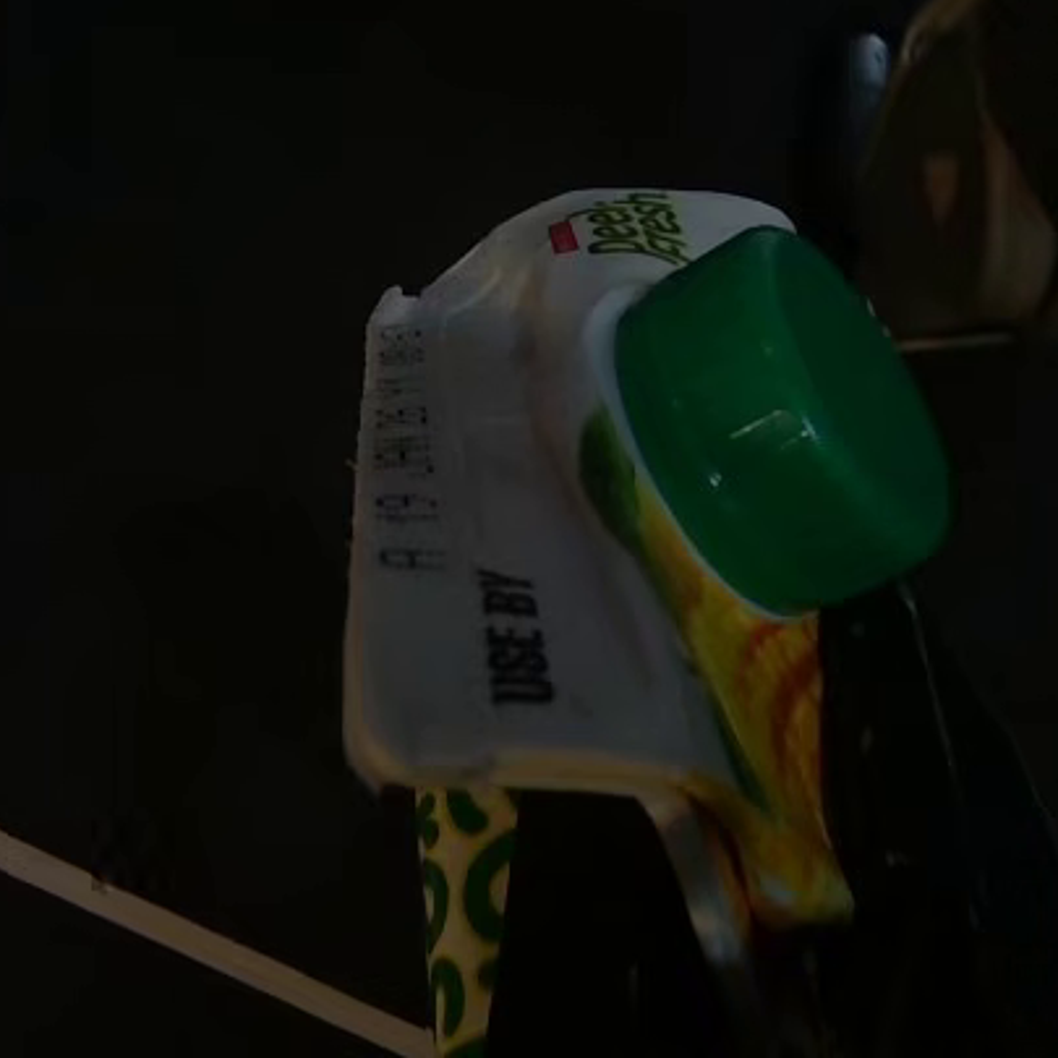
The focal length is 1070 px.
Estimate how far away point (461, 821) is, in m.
0.07
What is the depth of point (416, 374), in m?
0.08
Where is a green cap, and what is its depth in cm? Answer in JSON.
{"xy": [779, 424], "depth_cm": 6.5}
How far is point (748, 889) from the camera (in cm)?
6.3
